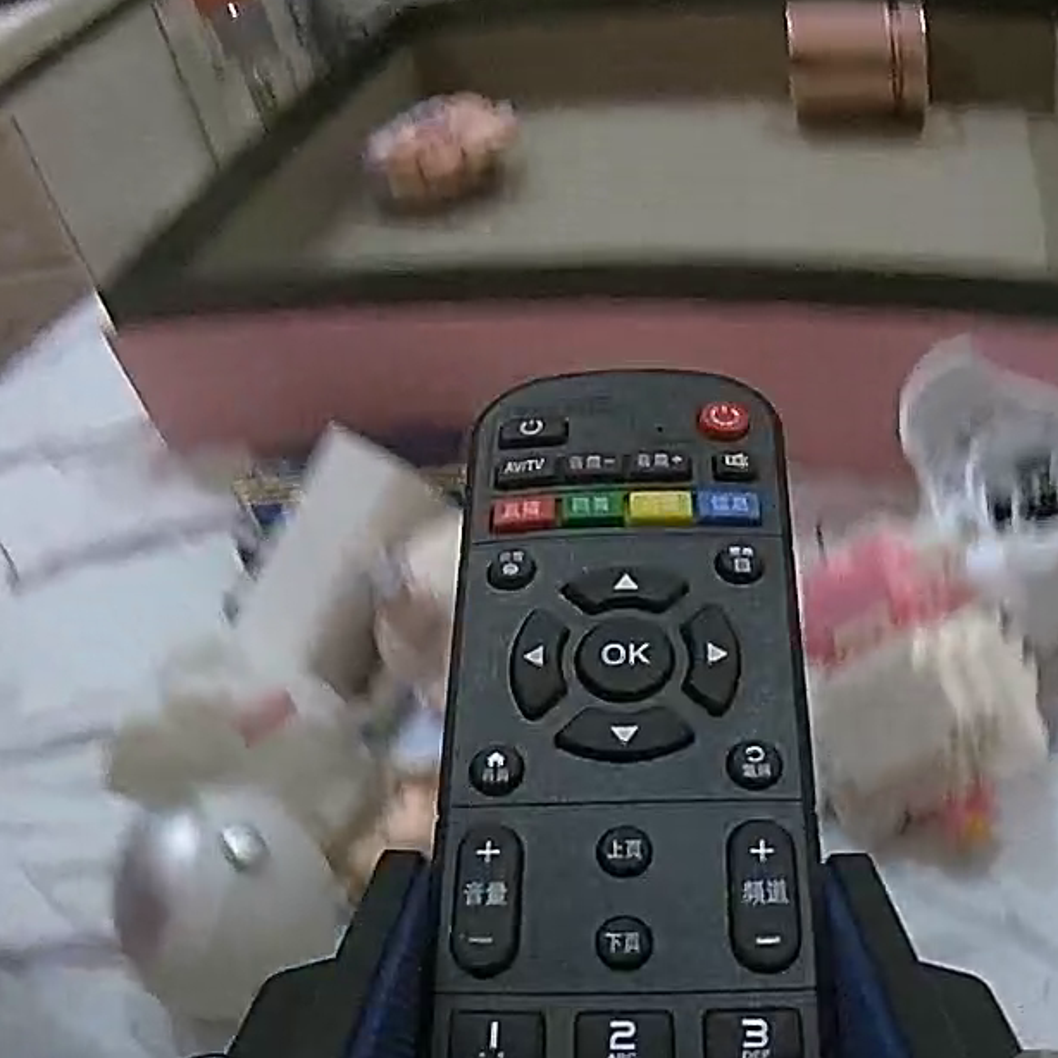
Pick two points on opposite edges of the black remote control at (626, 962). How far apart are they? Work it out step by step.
Actual span ≈ 4.0 cm
Endpoints: (435, 962), (819, 962)
Apparent span = 819 - 435 = 384 px
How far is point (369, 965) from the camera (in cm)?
9.4
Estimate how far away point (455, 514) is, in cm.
21.7
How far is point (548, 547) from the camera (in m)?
0.134
